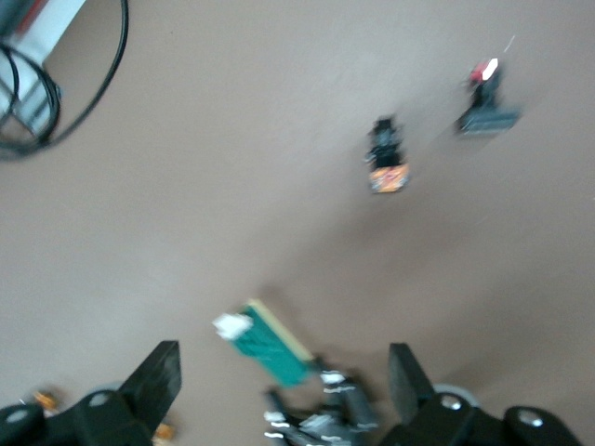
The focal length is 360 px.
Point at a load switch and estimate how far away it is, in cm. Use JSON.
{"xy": [265, 343], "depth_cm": 44.2}
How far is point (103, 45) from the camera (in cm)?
41.9
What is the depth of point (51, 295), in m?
0.52
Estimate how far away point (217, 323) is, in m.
0.49
